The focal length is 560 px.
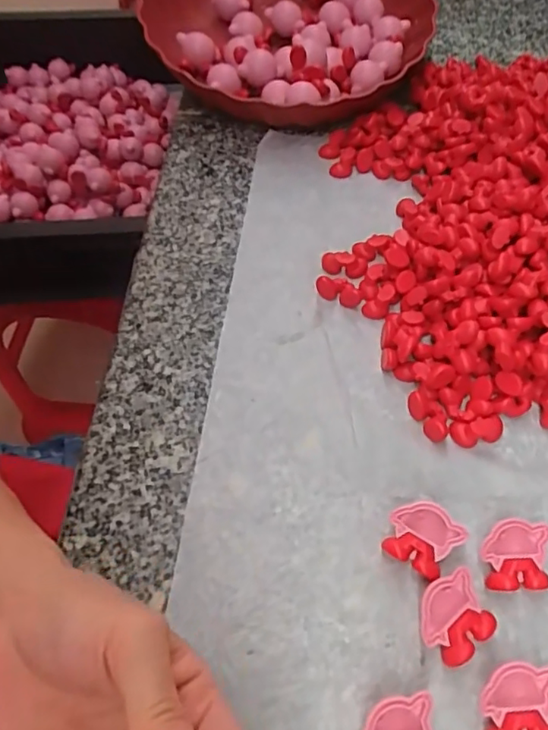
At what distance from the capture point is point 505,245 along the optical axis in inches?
13.23

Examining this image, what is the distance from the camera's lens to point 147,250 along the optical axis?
1.327 feet

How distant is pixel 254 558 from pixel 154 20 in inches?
17.83

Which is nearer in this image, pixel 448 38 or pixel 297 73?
pixel 297 73

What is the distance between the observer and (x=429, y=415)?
1.074 feet

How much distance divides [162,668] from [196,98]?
0.40 metres

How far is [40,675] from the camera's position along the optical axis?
0.722 feet

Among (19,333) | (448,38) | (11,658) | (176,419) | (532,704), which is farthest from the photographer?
(19,333)

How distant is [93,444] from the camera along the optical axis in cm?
33.6

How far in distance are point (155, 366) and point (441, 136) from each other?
27.5 cm

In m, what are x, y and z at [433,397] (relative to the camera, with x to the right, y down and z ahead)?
(0.095, 0.019, 0.330)

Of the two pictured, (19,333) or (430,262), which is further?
(19,333)

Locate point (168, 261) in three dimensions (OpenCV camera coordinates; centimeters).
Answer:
(-7.3, -7.3, 39.9)

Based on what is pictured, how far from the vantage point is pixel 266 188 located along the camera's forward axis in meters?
0.42

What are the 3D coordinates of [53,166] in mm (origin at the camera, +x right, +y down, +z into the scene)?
(-259, -237, 682)

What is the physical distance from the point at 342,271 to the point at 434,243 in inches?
2.54

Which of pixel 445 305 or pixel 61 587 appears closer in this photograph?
pixel 61 587

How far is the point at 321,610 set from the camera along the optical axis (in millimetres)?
288

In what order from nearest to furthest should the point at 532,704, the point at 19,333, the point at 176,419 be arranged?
the point at 532,704
the point at 176,419
the point at 19,333

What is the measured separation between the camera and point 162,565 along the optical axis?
304 millimetres

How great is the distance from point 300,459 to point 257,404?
4.3 cm

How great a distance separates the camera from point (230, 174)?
439mm

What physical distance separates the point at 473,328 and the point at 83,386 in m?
0.90
